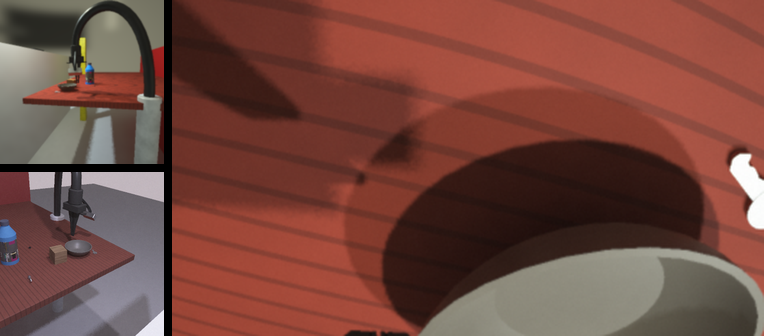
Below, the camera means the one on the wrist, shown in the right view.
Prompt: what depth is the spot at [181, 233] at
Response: 158 millimeters

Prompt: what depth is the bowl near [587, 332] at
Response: 188 millimeters

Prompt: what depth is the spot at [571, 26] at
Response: 115 millimeters

